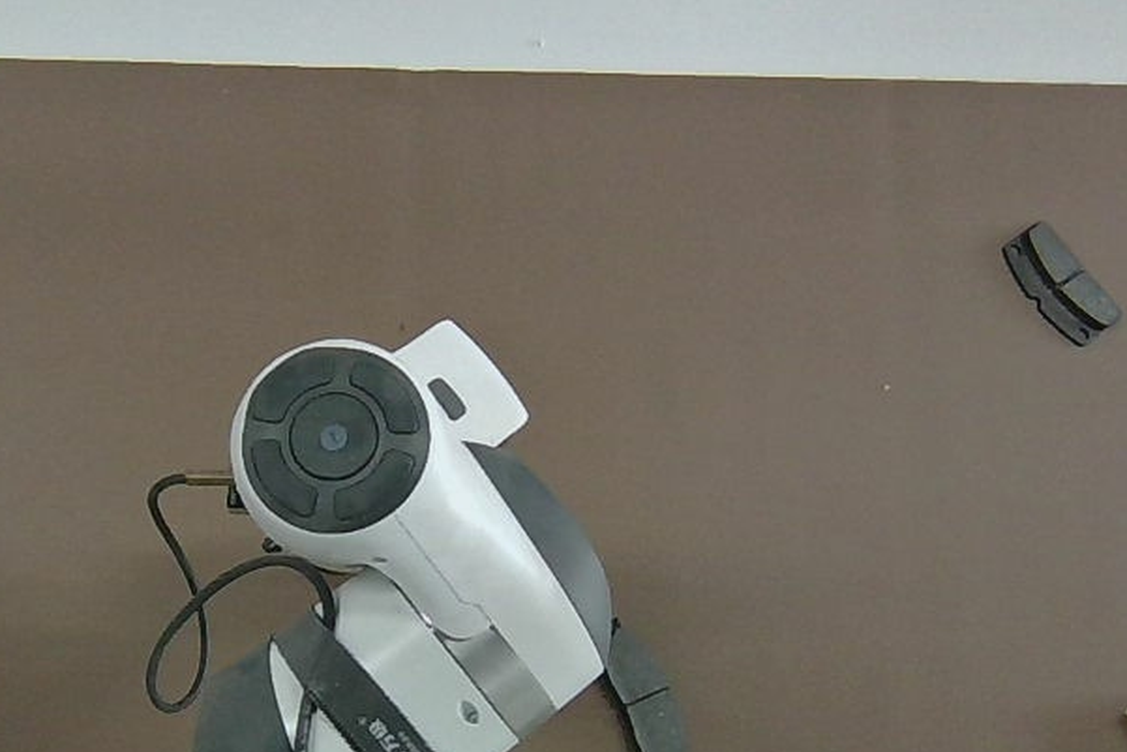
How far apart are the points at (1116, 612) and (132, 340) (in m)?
0.706
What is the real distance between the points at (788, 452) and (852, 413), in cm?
5.4
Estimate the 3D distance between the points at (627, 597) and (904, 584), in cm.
19.2
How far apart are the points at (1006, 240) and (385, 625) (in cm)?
65.5
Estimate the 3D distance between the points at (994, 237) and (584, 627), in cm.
59.9
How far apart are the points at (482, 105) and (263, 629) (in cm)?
40.9
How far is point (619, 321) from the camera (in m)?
0.900
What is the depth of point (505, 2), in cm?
94.1
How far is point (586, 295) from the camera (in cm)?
90.7
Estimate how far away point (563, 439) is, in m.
0.893
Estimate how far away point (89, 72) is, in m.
0.927
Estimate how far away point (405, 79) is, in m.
0.930
